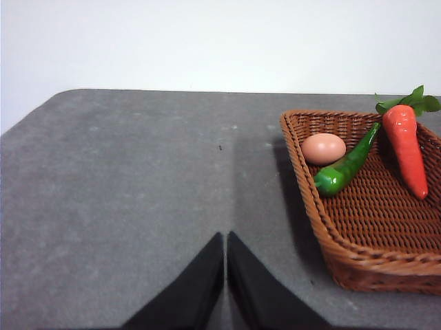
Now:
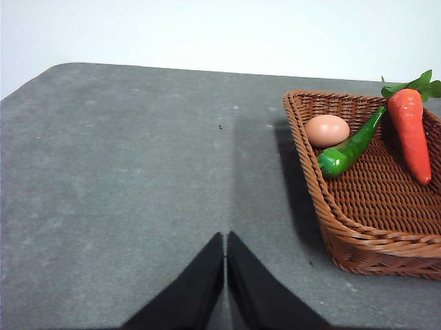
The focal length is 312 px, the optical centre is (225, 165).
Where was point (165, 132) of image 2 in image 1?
[167, 155]
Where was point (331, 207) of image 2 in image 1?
[328, 228]
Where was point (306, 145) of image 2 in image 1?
[302, 166]
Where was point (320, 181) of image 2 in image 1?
[316, 202]
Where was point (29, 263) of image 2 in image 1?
[38, 292]
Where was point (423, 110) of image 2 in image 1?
[417, 125]
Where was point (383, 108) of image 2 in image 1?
[377, 124]
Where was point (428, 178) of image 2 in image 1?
[425, 192]
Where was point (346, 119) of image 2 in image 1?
[343, 136]
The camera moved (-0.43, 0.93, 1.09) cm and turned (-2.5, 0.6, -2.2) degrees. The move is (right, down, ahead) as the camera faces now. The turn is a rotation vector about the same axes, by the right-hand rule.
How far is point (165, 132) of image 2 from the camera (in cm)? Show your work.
In image 1: (167, 155)
Lens distortion: small
With the camera's turn undone = (167, 155) rotated by (2.5, -0.6, 2.2) degrees = (164, 139)
Disparity in y = 139 − 132 = 7 px, too small to triangulate
Depth by eye ≈ 45.9 cm
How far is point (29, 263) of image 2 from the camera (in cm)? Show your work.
In image 1: (38, 292)
Lens distortion: small
With the camera's turn undone = (38, 292) rotated by (2.5, -0.6, 2.2) degrees = (32, 270)
Disparity in y = 270 − 263 = 7 px, too small to triangulate
Depth by eye ≈ 25.3 cm
